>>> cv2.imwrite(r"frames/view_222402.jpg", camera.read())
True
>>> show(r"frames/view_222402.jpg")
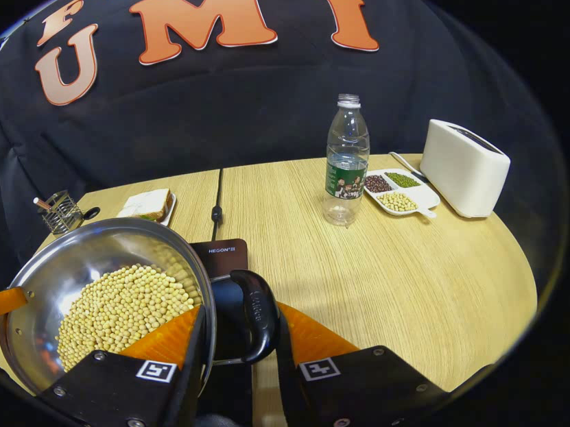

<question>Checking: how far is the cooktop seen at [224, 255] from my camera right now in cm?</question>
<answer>24.8 cm.</answer>
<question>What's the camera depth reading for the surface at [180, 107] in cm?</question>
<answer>44.6 cm.</answer>
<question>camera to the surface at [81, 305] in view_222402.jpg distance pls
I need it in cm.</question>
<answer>14.3 cm.</answer>
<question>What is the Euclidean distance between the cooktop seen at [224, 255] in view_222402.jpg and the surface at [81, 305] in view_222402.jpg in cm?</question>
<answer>19.3 cm.</answer>
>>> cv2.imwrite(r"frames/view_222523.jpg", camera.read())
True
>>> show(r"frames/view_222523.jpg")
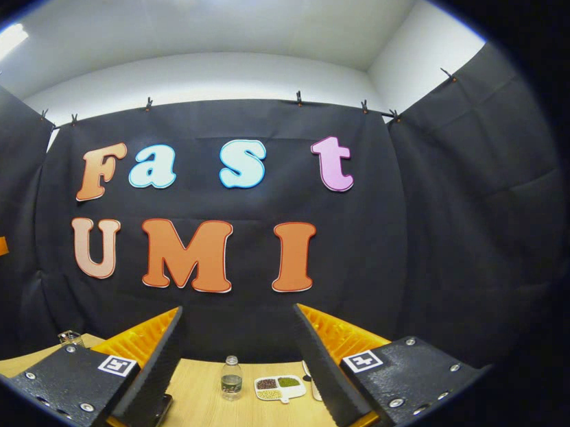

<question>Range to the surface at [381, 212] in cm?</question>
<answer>92.3 cm.</answer>
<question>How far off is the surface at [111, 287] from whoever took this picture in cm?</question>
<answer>62.8 cm.</answer>
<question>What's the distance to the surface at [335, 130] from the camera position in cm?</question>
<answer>99.7 cm.</answer>
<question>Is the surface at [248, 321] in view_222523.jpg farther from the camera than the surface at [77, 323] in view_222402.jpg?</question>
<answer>Yes.</answer>
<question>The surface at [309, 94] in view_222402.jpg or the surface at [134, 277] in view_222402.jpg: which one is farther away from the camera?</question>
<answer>The surface at [309, 94] in view_222402.jpg.</answer>
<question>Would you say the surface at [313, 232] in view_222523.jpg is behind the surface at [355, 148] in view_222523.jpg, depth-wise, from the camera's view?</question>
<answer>No.</answer>
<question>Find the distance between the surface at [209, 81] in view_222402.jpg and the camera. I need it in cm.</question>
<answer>43.1 cm.</answer>
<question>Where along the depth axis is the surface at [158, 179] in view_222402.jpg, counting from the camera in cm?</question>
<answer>51.7 cm.</answer>
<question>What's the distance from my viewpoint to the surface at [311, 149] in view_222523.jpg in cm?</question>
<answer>93.3 cm.</answer>
